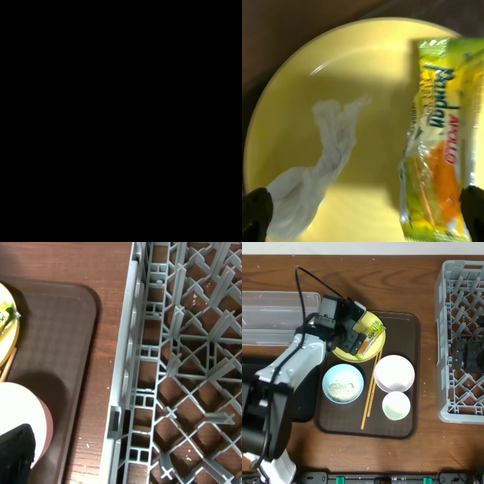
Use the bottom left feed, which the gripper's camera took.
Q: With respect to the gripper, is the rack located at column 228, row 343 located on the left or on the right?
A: right
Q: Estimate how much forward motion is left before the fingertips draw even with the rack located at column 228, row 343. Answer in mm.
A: 213
